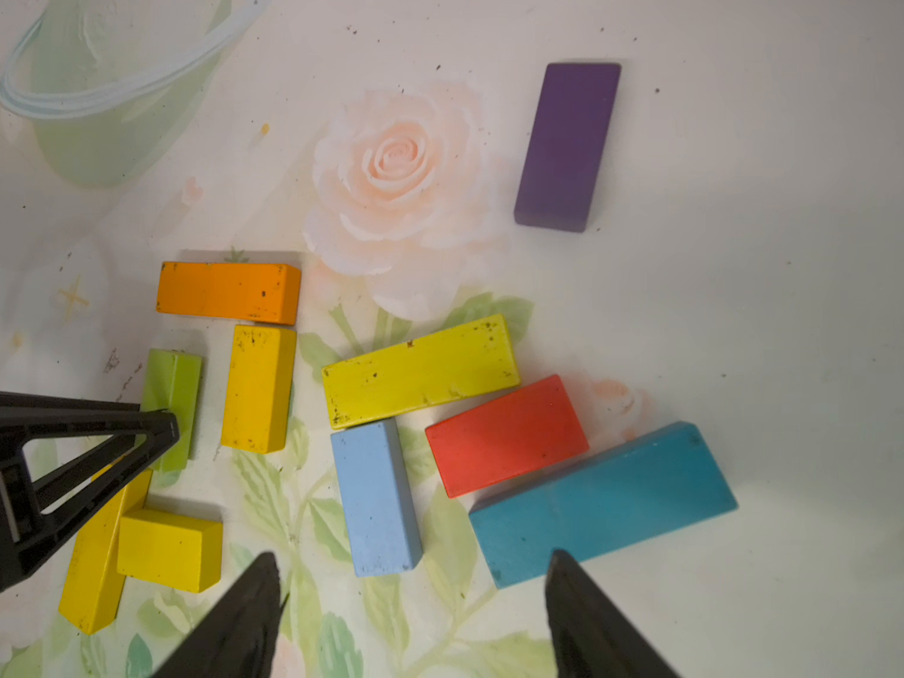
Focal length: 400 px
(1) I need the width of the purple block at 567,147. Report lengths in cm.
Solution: 2.9 centimeters
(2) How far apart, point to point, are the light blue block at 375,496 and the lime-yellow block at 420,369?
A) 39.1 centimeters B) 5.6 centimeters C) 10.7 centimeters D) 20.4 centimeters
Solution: B)
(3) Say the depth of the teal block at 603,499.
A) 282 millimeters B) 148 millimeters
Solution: B)
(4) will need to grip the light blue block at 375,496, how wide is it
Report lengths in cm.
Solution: 3.2 centimeters
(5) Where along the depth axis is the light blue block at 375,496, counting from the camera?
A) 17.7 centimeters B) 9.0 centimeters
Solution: A)
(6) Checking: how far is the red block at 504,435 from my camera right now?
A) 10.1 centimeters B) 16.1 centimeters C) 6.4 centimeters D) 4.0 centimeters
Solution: B)
